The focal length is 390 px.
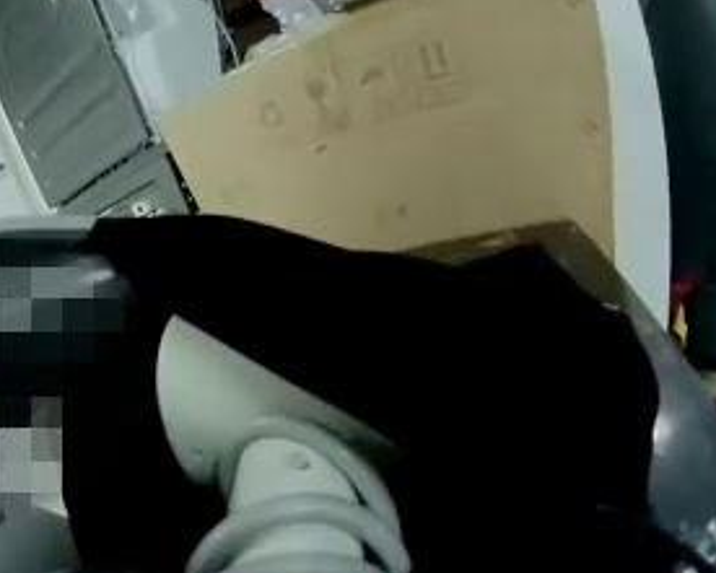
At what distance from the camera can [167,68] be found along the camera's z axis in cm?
79.5

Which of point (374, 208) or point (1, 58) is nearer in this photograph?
point (374, 208)

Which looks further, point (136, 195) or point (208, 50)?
point (208, 50)

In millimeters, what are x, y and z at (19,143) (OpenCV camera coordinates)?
(-943, -459, 875)

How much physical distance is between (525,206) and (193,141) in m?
0.41

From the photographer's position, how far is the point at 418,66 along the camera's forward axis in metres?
0.38

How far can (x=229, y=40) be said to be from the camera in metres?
1.06

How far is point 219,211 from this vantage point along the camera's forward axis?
1.723ft

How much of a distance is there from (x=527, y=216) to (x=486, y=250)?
7.9 cm

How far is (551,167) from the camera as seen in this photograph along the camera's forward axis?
1.323 feet

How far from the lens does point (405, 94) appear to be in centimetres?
39.2

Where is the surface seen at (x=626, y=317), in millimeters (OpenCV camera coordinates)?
(142, 12, 191)

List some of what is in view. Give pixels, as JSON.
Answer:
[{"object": "hair dryer", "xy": [234, 397]}]

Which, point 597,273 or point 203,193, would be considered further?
point 203,193

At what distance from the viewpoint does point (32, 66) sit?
2.503ft

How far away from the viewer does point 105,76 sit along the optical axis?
2.449 ft

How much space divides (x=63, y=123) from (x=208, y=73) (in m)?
0.39

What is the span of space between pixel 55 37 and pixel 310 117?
83.7 centimetres
